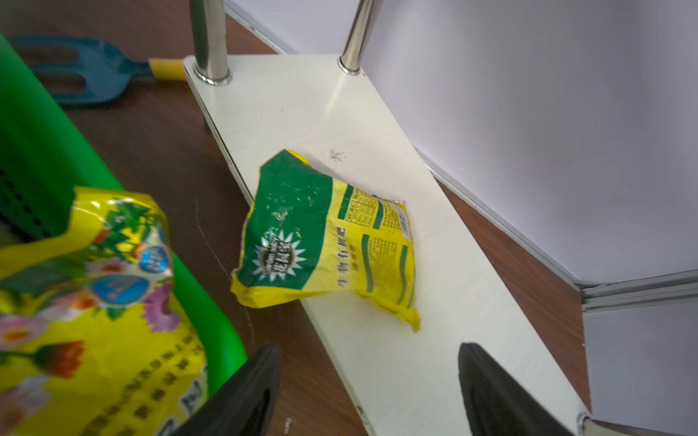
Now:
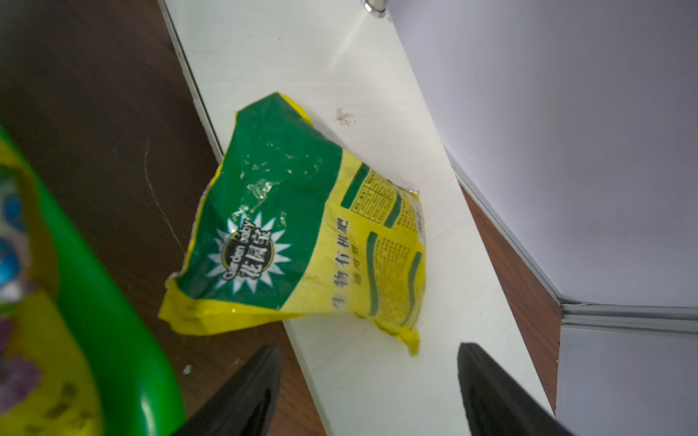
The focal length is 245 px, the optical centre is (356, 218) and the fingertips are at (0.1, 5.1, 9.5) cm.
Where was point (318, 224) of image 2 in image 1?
[323, 233]
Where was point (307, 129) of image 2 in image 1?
[306, 169]
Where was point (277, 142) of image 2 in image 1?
[287, 181]
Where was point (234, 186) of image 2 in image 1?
[263, 215]
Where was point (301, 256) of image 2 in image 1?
[313, 255]
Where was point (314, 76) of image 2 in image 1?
[310, 130]
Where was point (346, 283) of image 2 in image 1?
[346, 270]
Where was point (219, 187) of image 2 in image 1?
[253, 217]
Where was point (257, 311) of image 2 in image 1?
[287, 292]
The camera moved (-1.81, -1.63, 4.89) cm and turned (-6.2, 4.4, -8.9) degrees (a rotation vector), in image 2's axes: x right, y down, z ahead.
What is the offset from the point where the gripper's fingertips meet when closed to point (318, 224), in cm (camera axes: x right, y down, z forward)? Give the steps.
In image 1: (323, 233)
Lens distortion: small
With the camera's turn undone = (323, 233) rotated by (6.2, -4.4, 8.9) degrees = (304, 200)
Disparity in y = 200 - 224 = -24 px
Pixels from centre = 200 - 218 = -18 px
Depth = (focal length * move down - pixels from centre * move ahead) / disparity = (245 * (-1.63) - (-18) * 4.89) / (-24) = (-399.35 - (-88.02)) / (-24) = -311.33 / (-24) = 13.0 cm
Right of the camera = (x - centre x) * depth / focal length = (318 - 356) * 13.0 / 245 = -2.0 cm
Down from the camera = (y - centre y) * depth / focal length = (224 - 218) * 13.0 / 245 = 0.3 cm
Offset = (right, down, depth) - fingertips = (-2.0, 0.3, 13.0) - (0.1, 5.1, 9.5) = (-2.1, -4.8, 3.5) cm
Would the fingertips close on that exact spot? no
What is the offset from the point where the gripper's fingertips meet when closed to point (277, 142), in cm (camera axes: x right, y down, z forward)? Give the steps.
In image 1: (287, 181)
Lens distortion: small
With the camera's turn undone = (287, 181) rotated by (6.2, -4.4, 8.9) degrees = (273, 140)
Disparity in x = 273 - 277 = -4 px, too small to triangulate
Depth: about 12.3 cm
Right of the camera: about -4.0 cm
Down from the camera: about -3.6 cm
Offset = (right, down, depth) - fingertips = (-4.0, -3.6, 12.3) - (0.1, 5.1, 9.5) = (-4.1, -8.7, 2.8) cm
Would the fingertips close on that exact spot? no
